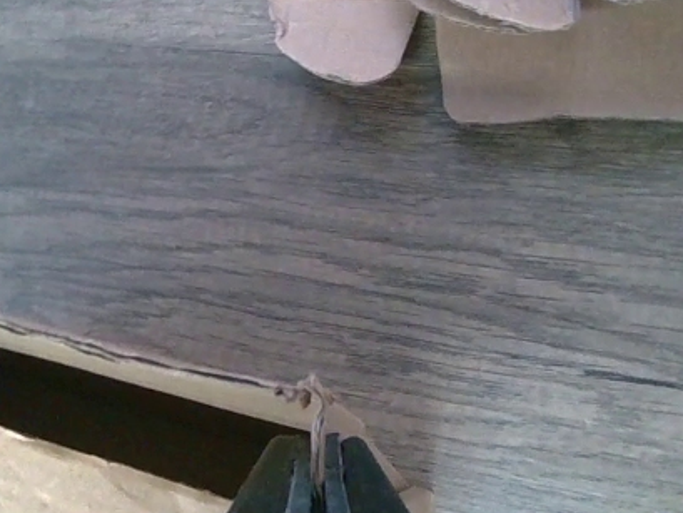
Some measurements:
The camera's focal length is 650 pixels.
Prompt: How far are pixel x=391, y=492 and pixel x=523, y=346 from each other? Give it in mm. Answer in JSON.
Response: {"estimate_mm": 137}

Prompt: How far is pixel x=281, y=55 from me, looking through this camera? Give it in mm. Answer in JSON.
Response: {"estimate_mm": 244}

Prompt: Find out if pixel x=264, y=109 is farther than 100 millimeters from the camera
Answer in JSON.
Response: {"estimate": true}

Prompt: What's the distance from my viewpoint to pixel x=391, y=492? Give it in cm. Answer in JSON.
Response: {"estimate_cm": 7}

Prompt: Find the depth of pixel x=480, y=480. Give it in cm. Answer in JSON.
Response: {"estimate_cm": 20}

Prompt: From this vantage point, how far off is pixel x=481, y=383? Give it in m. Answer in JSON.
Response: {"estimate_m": 0.20}

